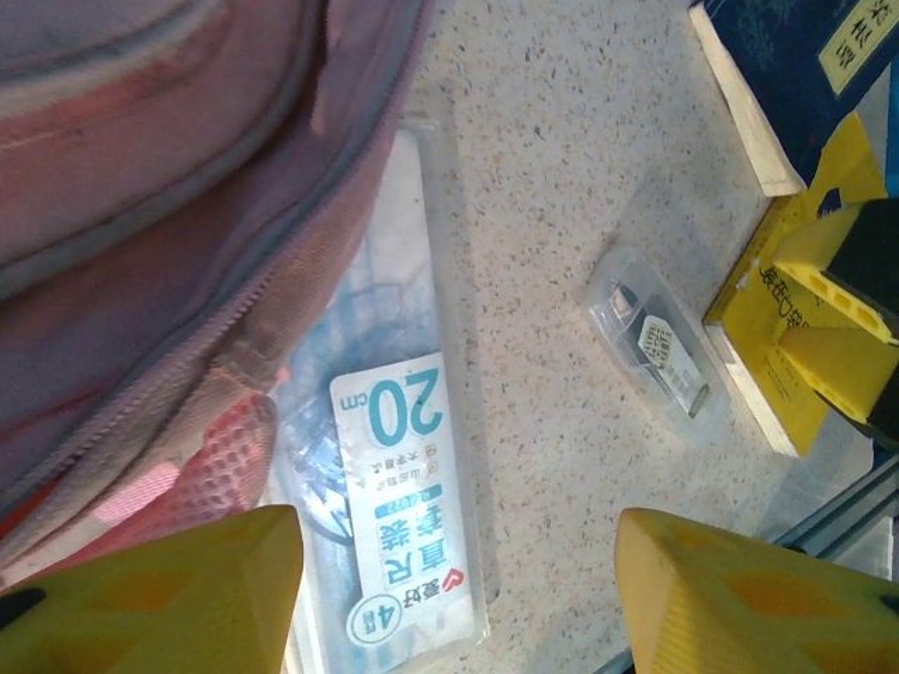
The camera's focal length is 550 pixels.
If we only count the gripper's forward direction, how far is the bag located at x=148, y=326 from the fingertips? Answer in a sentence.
Counting only the direction the gripper points, the bag located at x=148, y=326 is ahead of the jaw tips by 3.2cm.
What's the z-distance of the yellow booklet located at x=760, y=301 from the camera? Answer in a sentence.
The camera's distance to the yellow booklet located at x=760, y=301 comes out to 33.7cm.
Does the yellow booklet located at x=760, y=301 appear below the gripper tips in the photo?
No.
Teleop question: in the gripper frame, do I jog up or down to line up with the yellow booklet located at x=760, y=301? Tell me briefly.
It's down in the gripper's frame.
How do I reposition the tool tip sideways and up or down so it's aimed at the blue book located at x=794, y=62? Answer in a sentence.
You point straight at the blue book located at x=794, y=62 after moving 20.1cm to the right and 7.2cm up.
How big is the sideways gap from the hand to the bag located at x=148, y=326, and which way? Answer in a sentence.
The lateral shift required before the jaws line up with the bag located at x=148, y=326 is 6.4cm to the left.
